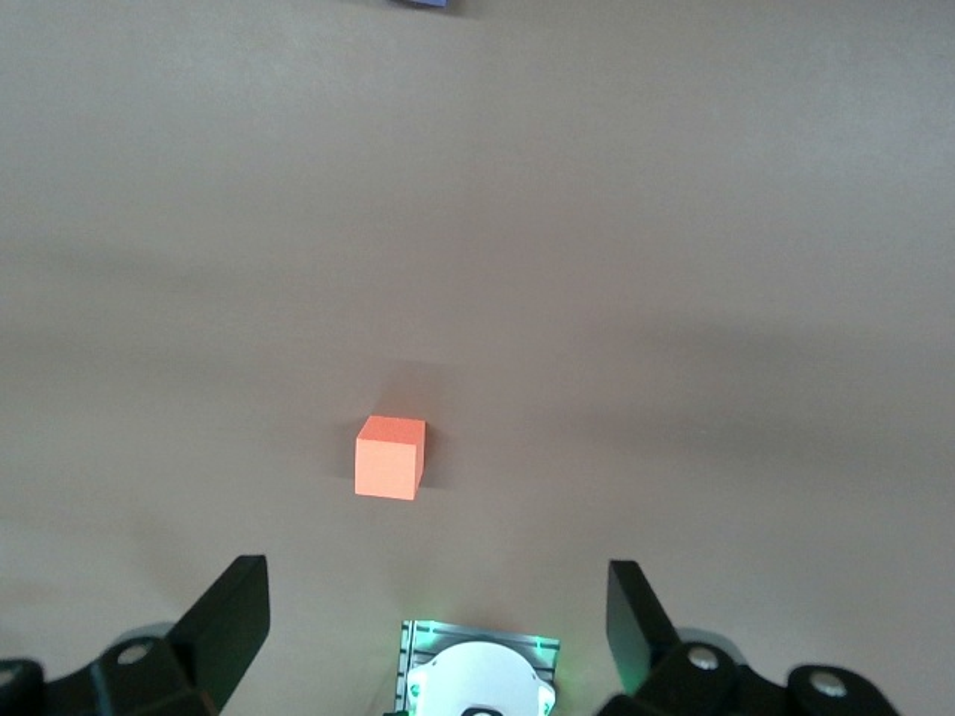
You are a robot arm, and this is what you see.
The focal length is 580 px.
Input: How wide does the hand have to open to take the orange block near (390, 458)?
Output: about 70 mm
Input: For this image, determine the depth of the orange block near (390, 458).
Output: about 568 mm
